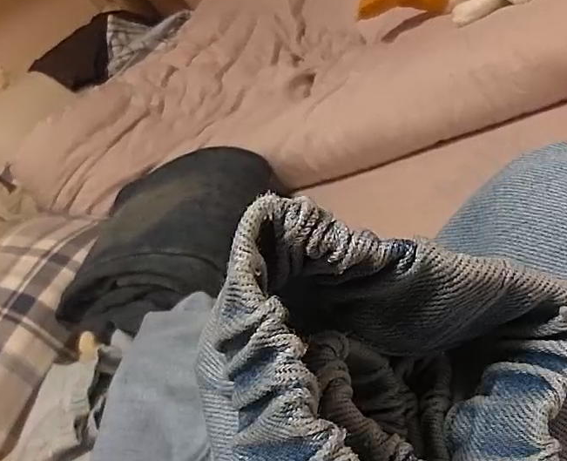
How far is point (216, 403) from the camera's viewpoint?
80 millimetres

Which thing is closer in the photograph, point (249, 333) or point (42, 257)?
point (249, 333)

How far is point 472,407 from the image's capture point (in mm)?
86

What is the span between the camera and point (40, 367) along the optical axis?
1.910ft

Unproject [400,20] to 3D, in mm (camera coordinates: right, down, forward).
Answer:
(151, -303, 706)

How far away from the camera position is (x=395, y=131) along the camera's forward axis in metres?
0.50

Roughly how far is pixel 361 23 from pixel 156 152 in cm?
37.6

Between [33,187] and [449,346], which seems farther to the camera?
[33,187]

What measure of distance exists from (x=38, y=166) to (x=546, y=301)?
2.938ft

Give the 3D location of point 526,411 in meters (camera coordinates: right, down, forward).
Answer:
(0.040, 0.030, 0.079)

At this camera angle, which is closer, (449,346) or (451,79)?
(449,346)

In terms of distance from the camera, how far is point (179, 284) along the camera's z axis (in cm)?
46.9

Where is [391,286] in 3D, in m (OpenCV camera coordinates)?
(0.017, 0.009, 0.084)

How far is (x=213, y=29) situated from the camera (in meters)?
1.08

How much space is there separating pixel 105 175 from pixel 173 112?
0.541 ft

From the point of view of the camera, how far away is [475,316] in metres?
0.09

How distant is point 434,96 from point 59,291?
0.49 m

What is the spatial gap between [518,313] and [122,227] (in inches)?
19.81

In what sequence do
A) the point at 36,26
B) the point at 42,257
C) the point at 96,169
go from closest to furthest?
the point at 42,257 → the point at 96,169 → the point at 36,26

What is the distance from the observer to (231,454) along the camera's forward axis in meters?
0.08

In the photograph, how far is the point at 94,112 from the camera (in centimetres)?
88.7

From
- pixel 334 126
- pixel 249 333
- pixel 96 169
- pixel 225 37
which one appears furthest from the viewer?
pixel 225 37

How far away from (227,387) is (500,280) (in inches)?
1.89
